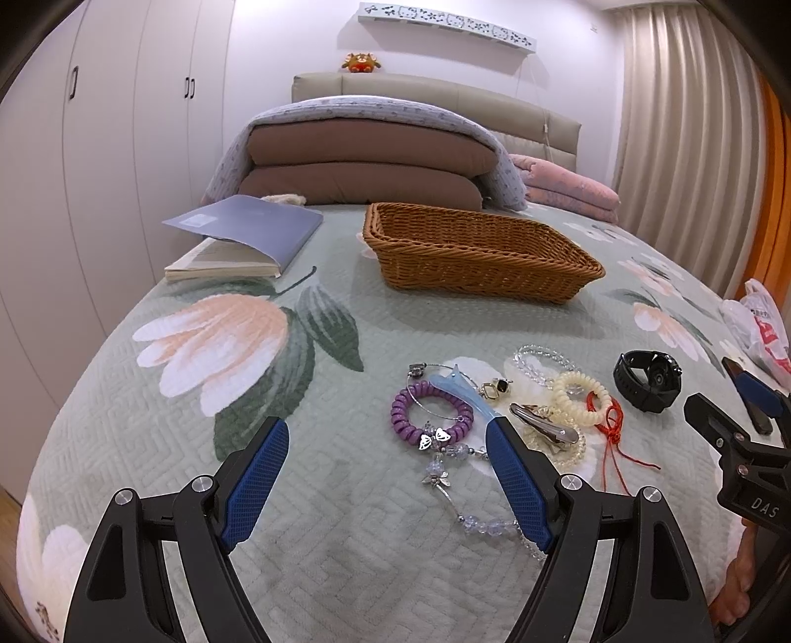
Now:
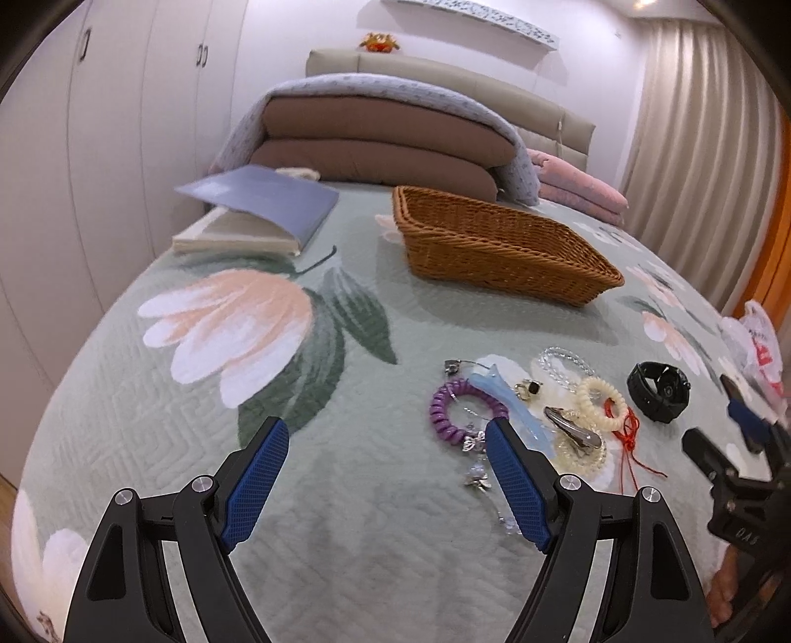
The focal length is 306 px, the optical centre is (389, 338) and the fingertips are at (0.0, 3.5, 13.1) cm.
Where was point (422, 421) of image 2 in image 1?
[384, 424]
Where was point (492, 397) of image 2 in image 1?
[455, 398]
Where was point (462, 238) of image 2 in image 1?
[427, 246]
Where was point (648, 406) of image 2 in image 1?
[636, 396]
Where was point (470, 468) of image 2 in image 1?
[427, 467]
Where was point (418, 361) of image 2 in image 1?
[385, 367]
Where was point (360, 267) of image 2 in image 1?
[337, 284]
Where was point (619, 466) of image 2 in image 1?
[602, 461]
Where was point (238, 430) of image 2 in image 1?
[213, 435]
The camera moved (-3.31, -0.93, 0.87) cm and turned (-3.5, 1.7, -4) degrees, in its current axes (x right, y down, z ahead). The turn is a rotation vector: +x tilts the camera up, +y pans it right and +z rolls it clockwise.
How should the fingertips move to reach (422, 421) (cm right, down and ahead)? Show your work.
Match in image 1: (384, 424)
Lens distortion: small
Without the rotation = (384, 424) rotated by (3.5, -1.7, 4) degrees = (370, 403)
Parallax in x = 370 − 422 = -52 px
Pixels from centre = 370 − 389 = -19 px
Depth = (focal length × move right − pixels from centre × move ahead) / parallax = (306 × (-3.31) − (-19) × 0.87) / (-52) = (-1012.86 − (-16.53)) / (-52) = -996.33 / (-52) = 19.2 cm
Right of the camera = (x − centre x) × depth / focal length = (422 − 389) × 19.2 / 306 = 2.1 cm
Down from the camera = (y − centre y) × depth / focal length = (421 − 338) × 19.2 / 306 = 5.2 cm
From the fingertips = (right, down, depth) − fingertips = (2.1, 5.2, 19.2) − (0.0, 3.5, 13.1) = (2.1, 1.7, 6.1) cm
If I closed now, would that point be between the fingertips? no
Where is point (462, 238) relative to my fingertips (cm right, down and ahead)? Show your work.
Match in image 1: (427, 246)
Lens distortion: too large to triangulate
Estimated depth ≈ 26.4 cm
Right of the camera ≈ 6.7 cm
Down from the camera ≈ -9.2 cm
From the fingertips = (right, down, depth) − fingertips = (6.7, -9.2, 26.4) − (0.0, 3.5, 13.1) = (6.7, -12.7, 13.3) cm
If I closed now, would that point be between the fingertips? no
